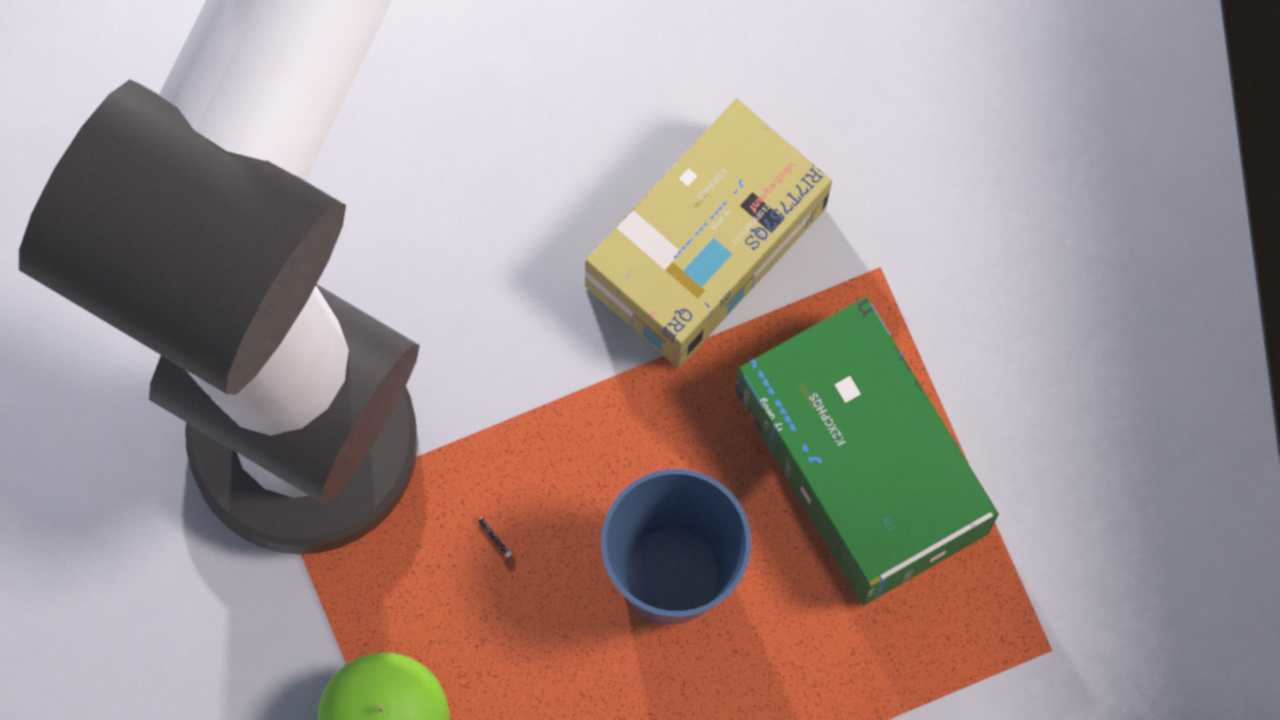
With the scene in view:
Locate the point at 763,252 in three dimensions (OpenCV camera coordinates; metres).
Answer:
(0.074, -0.064, 2.682)

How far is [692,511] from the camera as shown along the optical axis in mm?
2671

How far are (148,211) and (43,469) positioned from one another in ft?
2.269

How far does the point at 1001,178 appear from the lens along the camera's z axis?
108.87 inches

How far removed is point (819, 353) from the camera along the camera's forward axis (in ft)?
8.760

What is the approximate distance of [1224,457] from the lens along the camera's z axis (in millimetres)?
2728

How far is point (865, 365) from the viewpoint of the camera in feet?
8.756

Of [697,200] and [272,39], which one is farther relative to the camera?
[697,200]

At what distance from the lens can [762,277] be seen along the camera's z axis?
2.745m

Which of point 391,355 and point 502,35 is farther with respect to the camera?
point 502,35

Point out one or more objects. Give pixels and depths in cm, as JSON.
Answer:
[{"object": "box", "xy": [865, 450], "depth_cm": 265.7}]

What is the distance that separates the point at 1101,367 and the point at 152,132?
2.785 ft

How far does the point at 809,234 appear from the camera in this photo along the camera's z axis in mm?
2755

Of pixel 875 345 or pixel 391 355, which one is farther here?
pixel 875 345

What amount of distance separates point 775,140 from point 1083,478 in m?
0.277

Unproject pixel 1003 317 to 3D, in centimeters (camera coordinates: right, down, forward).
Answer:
(22.2, -2.6, 274.6)

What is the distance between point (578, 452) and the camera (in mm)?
2721

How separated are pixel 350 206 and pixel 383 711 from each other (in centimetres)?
33.1
